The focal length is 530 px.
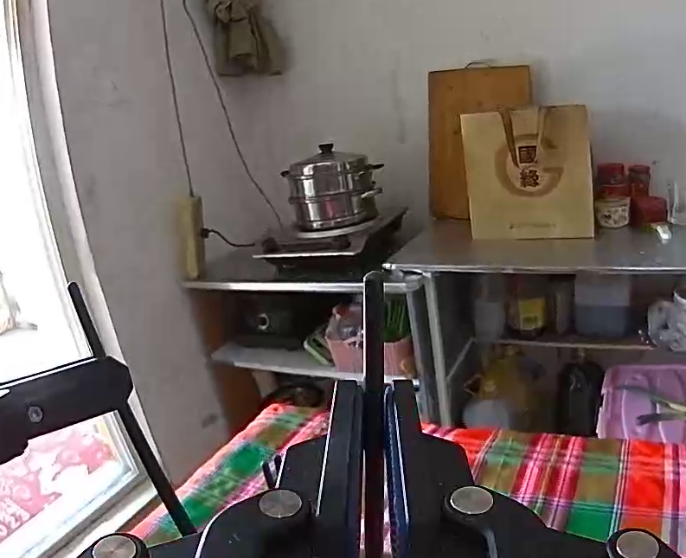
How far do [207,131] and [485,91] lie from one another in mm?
846

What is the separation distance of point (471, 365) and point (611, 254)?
579mm

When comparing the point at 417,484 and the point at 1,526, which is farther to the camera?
the point at 1,526

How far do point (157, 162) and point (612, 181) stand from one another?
1.26 m

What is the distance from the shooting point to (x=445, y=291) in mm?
1306

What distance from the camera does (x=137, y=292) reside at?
140.4cm

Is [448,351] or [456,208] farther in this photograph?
[456,208]

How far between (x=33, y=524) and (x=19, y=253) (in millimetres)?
2406

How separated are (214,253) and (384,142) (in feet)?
2.09

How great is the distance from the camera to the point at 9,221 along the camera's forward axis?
3.10 m

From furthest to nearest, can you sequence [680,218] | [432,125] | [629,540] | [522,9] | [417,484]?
[432,125] > [522,9] > [680,218] > [417,484] > [629,540]

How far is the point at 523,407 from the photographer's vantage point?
1.51 meters

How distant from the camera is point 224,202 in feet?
5.44

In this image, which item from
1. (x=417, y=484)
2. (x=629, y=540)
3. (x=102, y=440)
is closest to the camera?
(x=629, y=540)

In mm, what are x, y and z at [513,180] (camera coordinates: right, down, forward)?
(410, -237, 1221)

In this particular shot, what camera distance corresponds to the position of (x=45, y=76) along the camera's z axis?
1144mm

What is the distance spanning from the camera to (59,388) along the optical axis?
5.87 inches

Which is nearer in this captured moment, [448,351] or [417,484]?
[417,484]

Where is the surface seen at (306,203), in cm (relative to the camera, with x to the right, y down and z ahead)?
(-10.0, -20.5, 144.3)

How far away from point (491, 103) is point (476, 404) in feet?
2.82

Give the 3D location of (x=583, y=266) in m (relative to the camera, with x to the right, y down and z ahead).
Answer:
(0.505, -0.023, 1.039)

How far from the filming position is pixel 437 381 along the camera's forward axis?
132.1 centimetres

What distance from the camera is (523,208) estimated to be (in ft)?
4.06
